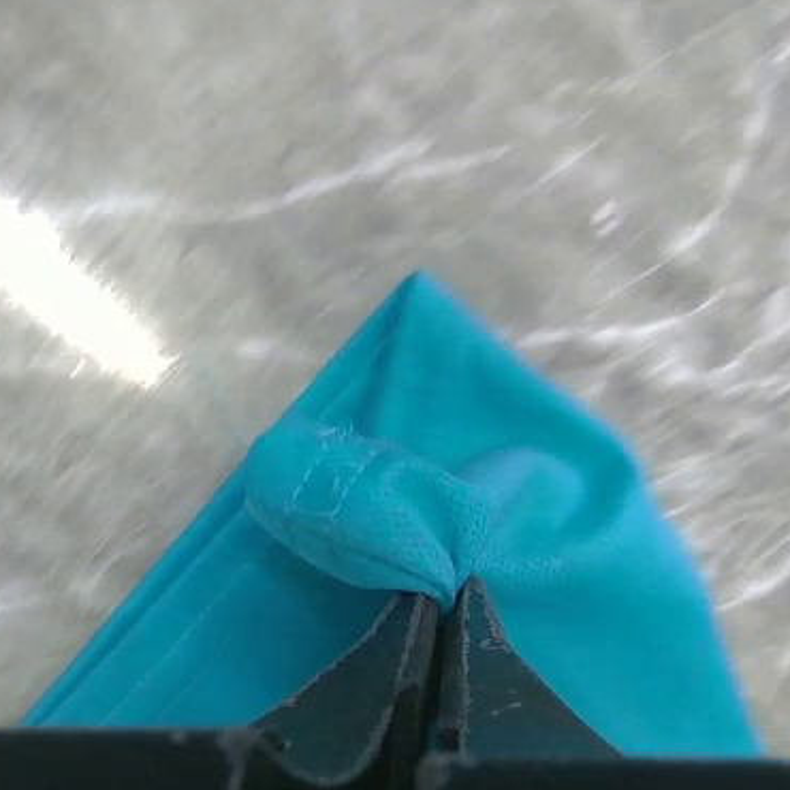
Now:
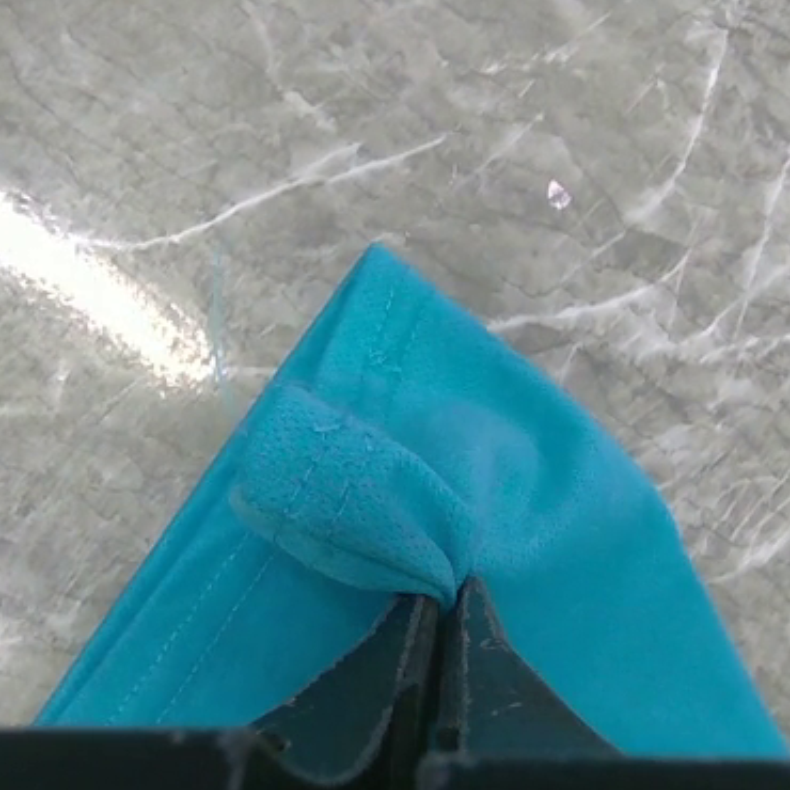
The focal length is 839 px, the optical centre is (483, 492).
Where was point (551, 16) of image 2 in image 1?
[619, 47]
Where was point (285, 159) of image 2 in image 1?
[355, 150]
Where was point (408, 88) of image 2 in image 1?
[480, 98]
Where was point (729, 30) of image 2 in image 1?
[774, 86]
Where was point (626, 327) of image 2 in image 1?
[657, 354]
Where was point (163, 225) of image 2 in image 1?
[229, 200]
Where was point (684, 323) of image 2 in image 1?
[710, 356]
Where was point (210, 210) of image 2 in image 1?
[278, 191]
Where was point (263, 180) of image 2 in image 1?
[333, 168]
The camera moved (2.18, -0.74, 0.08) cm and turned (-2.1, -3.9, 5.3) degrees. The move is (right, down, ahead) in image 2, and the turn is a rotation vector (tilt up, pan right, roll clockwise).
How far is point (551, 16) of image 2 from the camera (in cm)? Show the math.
Match in image 1: (619, 47)
Lens distortion: small
With the camera's turn undone = (619, 47) rotated by (2.1, 3.9, -5.3) degrees = (637, -13)
Disparity in x = 637 - 551 = 86 px
Pixels from centre = 637 - 483 = 154 px
Depth = (focal length · move right - pixels from centre · move ahead) / disparity = (839 · 2.18 - 154 · 0.08) / 86 = (1829.02 - 12.32) / 86 = 1816.7 / 86 = 21.1 cm
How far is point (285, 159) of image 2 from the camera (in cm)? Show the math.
Match in image 1: (355, 150)
Lens distortion: small
With the camera's turn undone = (355, 150) rotated by (2.1, 3.9, -5.3) degrees = (379, 128)
Disparity in x = 379 - 285 = 94 px
Pixels from centre = 379 - 483 = -104 px
Depth = (focal length · move right - pixels from centre · move ahead) / disparity = (839 · 2.18 - (-104) · 0.08) / 94 = (1829.02 - (-8.32)) / 94 = 1837.34 / 94 = 19.5 cm
